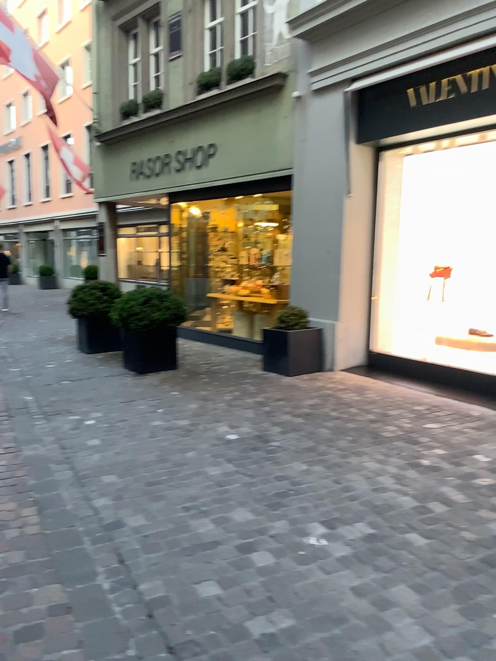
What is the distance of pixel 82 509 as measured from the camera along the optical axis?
9.51 feet

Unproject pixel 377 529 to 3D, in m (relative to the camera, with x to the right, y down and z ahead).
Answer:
(0.63, 1.00, 2.68)

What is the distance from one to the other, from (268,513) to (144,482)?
0.81m

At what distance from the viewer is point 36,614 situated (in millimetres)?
2025

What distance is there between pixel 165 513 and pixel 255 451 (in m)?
1.03

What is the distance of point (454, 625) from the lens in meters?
1.98

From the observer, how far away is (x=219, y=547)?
252 centimetres

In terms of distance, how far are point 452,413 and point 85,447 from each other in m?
2.90

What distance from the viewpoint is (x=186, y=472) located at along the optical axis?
3395 millimetres

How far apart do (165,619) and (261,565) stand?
19.8 inches

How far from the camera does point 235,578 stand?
2.27 meters

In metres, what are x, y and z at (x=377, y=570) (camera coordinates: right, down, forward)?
(0.55, 1.04, 2.32)

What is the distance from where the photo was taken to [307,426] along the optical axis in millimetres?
4309

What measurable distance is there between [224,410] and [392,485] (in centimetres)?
184

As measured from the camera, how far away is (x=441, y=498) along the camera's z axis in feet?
9.88

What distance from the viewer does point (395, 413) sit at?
4547mm

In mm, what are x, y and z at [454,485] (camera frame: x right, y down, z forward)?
(1197, 935, 3174)
